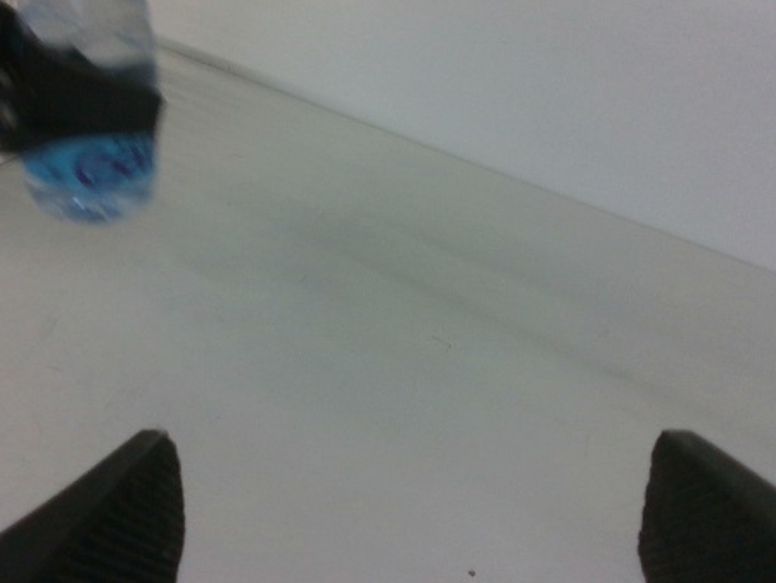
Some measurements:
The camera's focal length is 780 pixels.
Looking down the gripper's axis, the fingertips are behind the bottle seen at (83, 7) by 10.6 inches.
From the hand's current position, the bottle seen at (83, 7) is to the left.
